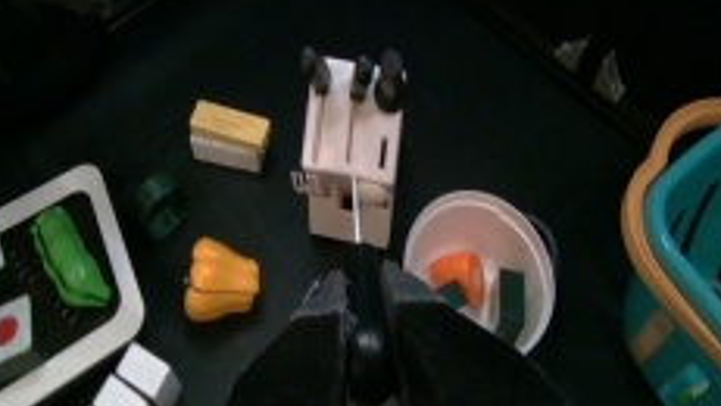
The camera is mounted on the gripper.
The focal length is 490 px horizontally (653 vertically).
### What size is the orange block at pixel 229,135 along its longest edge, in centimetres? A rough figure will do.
8

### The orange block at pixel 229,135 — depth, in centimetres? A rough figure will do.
46

